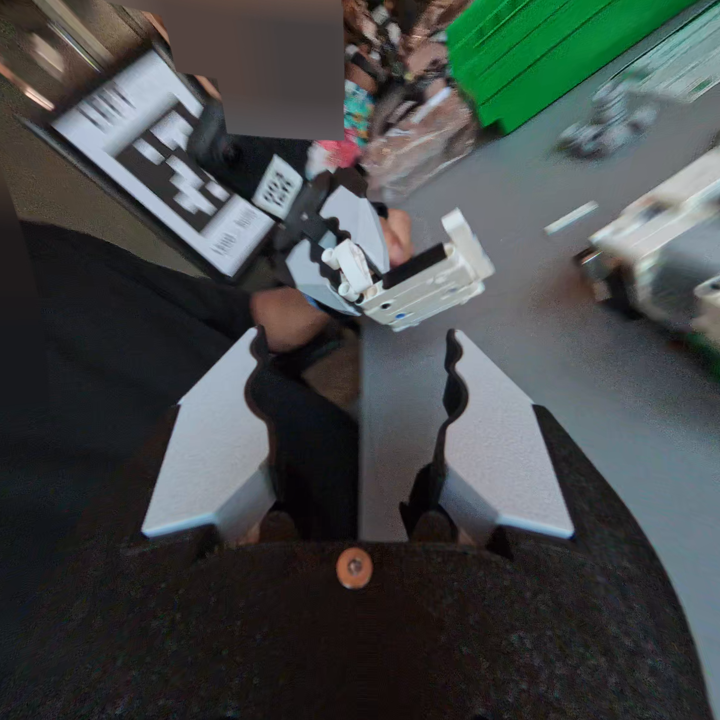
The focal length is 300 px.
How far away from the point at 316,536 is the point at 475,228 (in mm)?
354

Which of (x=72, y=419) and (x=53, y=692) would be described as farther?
(x=72, y=419)

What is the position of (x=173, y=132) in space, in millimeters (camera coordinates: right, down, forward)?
(-297, -362, 480)

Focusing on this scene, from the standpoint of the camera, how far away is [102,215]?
231.8 cm

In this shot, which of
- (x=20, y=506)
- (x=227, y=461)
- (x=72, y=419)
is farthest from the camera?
(x=72, y=419)

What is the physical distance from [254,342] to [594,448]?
0.174 metres

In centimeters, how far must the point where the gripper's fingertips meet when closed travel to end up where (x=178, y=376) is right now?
24.0

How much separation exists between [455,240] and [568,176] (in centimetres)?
23.0

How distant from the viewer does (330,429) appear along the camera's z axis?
393 mm

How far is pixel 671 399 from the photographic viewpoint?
0.479 ft

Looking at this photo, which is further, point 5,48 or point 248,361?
point 5,48

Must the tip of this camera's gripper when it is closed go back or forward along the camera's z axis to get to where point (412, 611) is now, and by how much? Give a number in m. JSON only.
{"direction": "back", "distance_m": 0.107}

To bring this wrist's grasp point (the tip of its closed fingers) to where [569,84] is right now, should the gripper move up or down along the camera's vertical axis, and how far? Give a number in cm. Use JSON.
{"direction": "up", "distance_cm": 29.2}

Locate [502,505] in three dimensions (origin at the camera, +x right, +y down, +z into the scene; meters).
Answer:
(0.029, 0.030, 0.062)

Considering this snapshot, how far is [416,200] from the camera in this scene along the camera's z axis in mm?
445

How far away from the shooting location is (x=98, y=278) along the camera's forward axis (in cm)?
30.8

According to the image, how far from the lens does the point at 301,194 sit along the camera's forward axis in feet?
0.846

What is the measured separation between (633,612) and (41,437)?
0.317 m

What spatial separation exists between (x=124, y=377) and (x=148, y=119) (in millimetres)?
439

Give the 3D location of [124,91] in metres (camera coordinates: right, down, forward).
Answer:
(-0.340, -0.388, 0.437)

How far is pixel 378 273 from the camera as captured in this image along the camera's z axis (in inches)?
6.05

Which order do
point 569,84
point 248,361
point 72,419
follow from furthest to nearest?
point 569,84 > point 72,419 > point 248,361

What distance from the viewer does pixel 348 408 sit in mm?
536

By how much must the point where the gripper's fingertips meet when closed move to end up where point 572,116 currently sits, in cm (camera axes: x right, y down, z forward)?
(22.3, -23.9, 16.3)

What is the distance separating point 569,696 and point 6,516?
0.285m

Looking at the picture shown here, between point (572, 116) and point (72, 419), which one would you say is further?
point (572, 116)

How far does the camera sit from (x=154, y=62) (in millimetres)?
456
